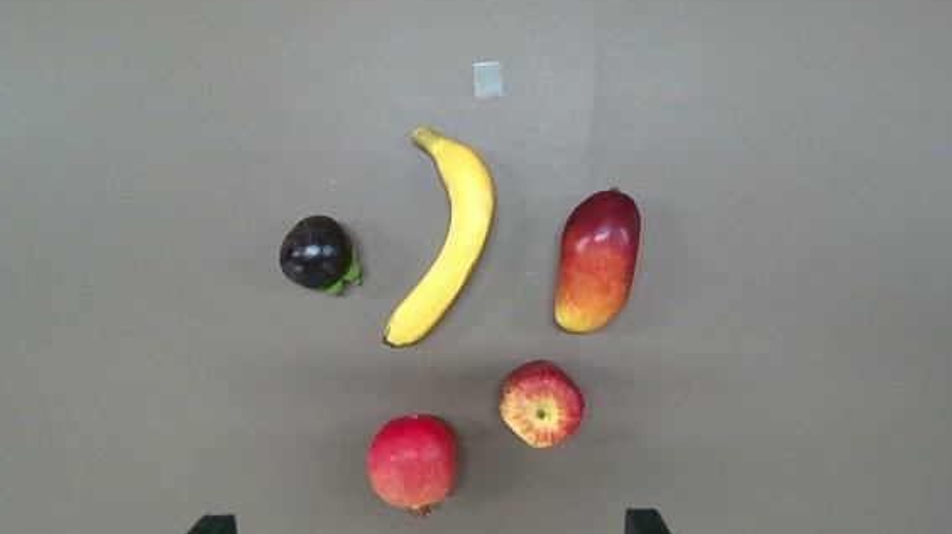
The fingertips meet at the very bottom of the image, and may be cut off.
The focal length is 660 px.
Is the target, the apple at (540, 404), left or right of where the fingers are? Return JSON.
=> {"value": "right"}
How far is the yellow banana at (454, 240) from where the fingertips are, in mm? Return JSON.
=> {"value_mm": 395}
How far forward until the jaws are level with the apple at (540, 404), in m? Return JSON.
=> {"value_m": 0.363}
